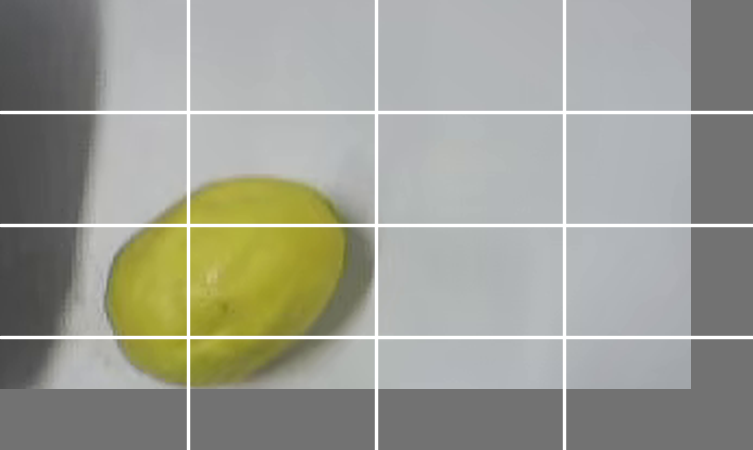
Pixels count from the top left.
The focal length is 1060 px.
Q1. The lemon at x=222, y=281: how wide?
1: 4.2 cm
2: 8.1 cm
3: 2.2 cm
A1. 2: 8.1 cm

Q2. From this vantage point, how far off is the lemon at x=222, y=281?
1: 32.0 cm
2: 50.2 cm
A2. 1: 32.0 cm

